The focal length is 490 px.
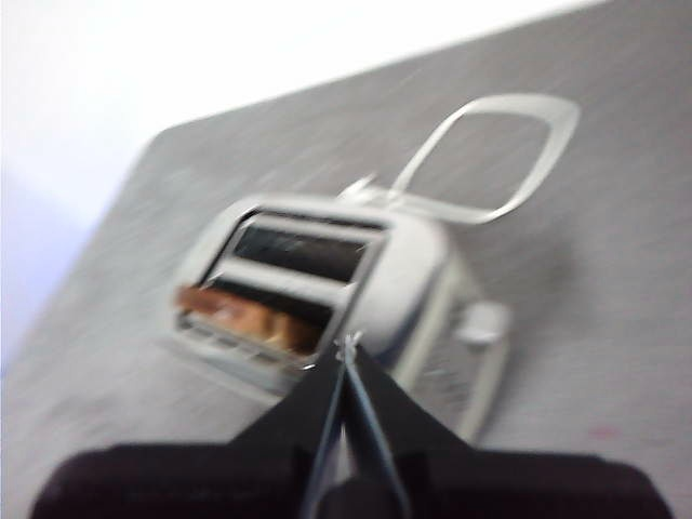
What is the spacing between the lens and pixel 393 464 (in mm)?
75

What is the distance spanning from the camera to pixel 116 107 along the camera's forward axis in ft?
3.417

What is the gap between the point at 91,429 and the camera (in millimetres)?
661

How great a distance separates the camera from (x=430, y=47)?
0.746 meters

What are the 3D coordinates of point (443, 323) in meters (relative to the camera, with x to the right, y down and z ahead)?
(0.059, 0.044, 0.323)

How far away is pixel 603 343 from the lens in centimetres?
41.2

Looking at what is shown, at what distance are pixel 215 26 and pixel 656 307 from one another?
763mm

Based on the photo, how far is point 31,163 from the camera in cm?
96.6

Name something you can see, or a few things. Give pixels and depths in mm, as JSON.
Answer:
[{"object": "button", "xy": [483, 322], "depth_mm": 325}]

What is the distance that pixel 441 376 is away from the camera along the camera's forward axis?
340 millimetres

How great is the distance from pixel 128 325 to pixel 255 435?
0.748m

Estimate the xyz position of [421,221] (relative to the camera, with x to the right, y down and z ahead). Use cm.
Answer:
(4.6, -2.6, 33.8)

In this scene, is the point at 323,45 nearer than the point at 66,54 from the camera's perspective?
Yes

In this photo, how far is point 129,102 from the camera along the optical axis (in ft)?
3.385

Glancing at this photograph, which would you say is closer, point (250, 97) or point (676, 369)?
point (676, 369)

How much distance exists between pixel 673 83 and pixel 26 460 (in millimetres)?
949

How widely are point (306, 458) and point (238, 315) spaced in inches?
11.15

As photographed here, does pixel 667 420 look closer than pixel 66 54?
Yes
